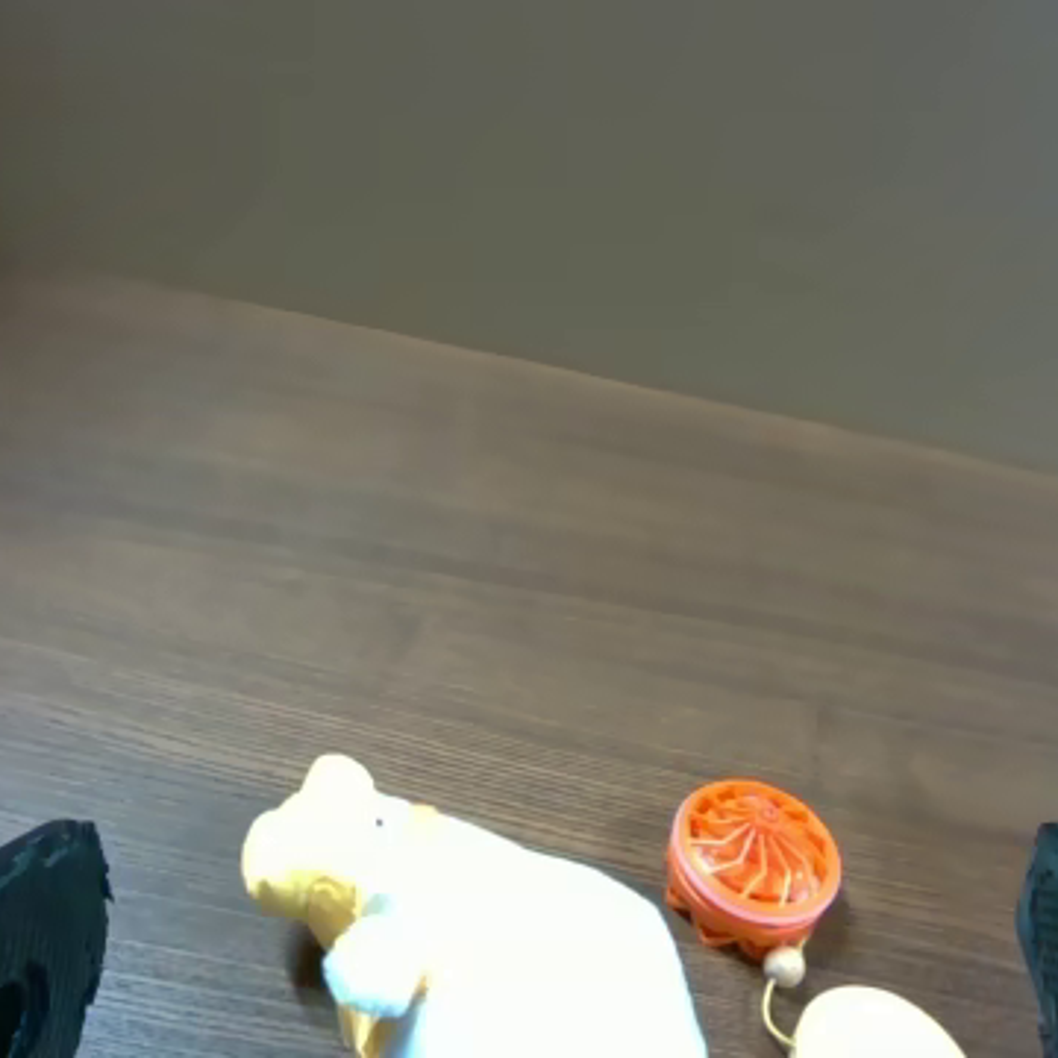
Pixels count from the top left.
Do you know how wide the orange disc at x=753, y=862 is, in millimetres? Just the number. 52
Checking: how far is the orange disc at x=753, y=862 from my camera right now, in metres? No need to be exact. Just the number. 0.28
